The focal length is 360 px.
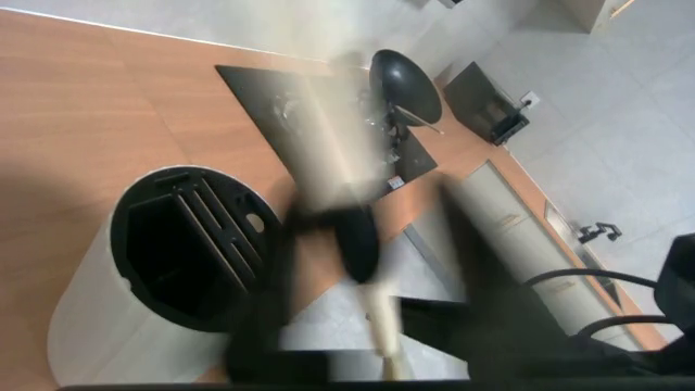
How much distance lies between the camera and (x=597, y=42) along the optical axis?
5.240ft

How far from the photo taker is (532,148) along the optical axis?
1.784 meters

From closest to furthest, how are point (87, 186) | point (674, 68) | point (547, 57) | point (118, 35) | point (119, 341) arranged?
point (119, 341) < point (87, 186) < point (118, 35) < point (674, 68) < point (547, 57)

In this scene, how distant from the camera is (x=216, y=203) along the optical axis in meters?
0.283

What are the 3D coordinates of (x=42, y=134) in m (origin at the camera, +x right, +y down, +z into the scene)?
(-0.369, -0.078, 0.416)

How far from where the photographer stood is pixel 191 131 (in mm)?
594

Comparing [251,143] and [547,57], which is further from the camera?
[547,57]

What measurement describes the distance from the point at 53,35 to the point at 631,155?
6.718ft

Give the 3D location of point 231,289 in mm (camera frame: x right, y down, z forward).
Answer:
(-82, 65, 248)

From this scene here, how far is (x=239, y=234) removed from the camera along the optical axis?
280mm

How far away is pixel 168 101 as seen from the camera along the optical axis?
0.598 metres

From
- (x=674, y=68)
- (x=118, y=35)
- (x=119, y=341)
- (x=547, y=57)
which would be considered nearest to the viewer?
(x=119, y=341)

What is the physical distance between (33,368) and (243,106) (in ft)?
1.816

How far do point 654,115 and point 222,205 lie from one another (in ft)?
6.191

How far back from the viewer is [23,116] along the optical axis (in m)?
0.413

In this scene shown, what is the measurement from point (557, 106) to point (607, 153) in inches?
12.61

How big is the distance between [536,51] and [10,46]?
75.83 inches

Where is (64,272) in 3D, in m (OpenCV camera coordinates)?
(-0.290, 0.076, 0.352)

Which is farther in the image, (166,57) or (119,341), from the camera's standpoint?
(166,57)

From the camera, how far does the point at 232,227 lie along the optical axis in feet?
0.919

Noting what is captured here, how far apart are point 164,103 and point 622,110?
1854 mm

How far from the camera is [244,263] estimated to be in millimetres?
266
